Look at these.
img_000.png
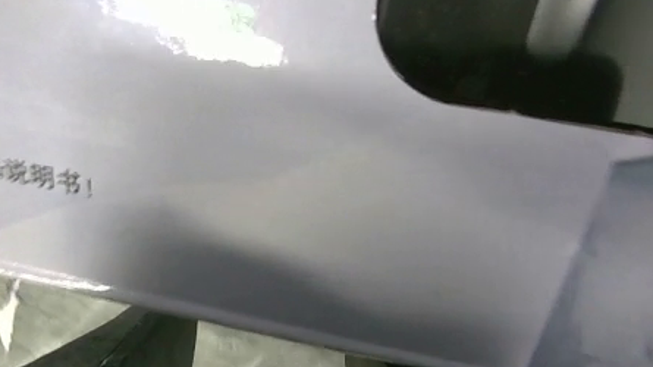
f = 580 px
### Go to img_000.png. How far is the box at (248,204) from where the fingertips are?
approx. 75 millimetres

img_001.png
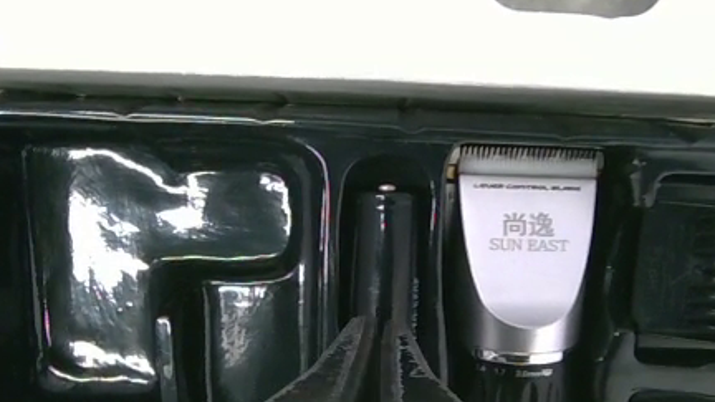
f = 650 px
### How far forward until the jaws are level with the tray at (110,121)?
approx. 43 millimetres

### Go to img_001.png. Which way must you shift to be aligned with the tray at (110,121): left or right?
left

